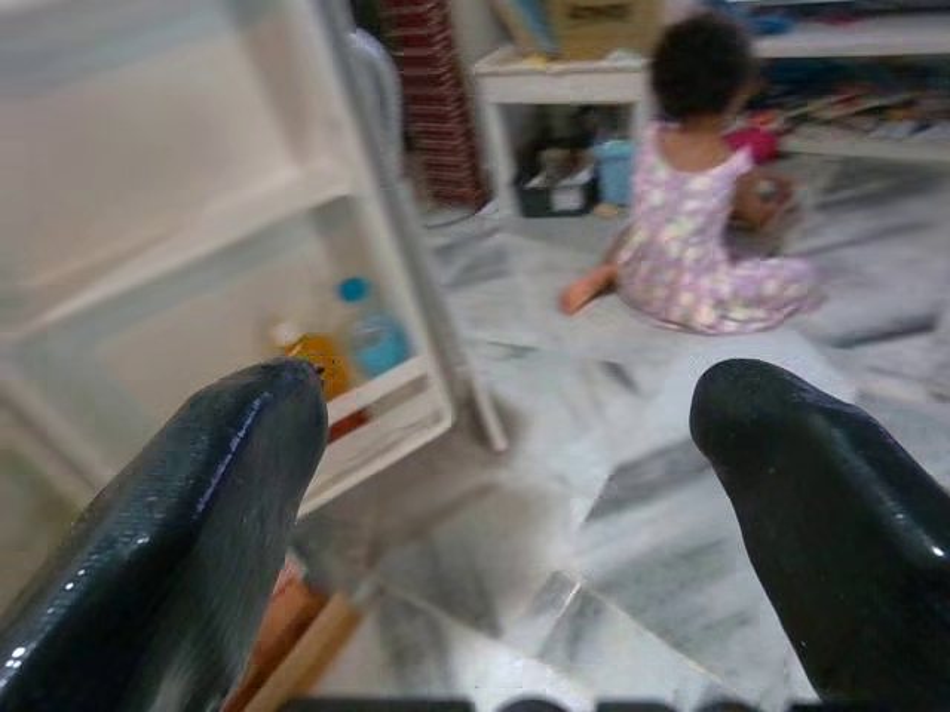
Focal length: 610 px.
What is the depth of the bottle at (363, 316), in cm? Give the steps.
Actual size: about 11.2 cm
Edges: (345, 280), (389, 368)
Size in the image = sqrt((389 - 345)^2 + (368 - 280)^2) = 98 px
Depth = focal length * actual size / size in the image = 610 * 11.2 / 98 = 69.7 cm
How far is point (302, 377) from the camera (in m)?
0.090
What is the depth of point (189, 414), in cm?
7.2
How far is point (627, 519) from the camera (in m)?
0.945
